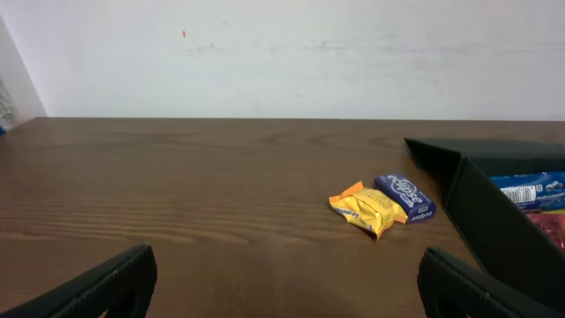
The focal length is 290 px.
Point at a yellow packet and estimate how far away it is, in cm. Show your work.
Location: (364, 204)
Edge pixels: (357, 225), (380, 192)
Apparent size = √((380 - 357)² + (225 - 192)²) = 40 px
Real size ≈ 5.0 cm
Distance = focal length · real size / apparent size = 290 · 5.0 / 40 = 36.2 cm
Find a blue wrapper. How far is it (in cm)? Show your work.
Location: (395, 185)
Edge pixels: (386, 175), (425, 218)
Apparent size = √((425 - 386)² + (218 - 175)²) = 58 px
Real size ≈ 7.2 cm
Distance = focal length · real size / apparent size = 290 · 7.2 / 58 = 36.0 cm
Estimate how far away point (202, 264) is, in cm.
29.4
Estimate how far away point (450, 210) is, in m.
0.35
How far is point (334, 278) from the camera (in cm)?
28.1
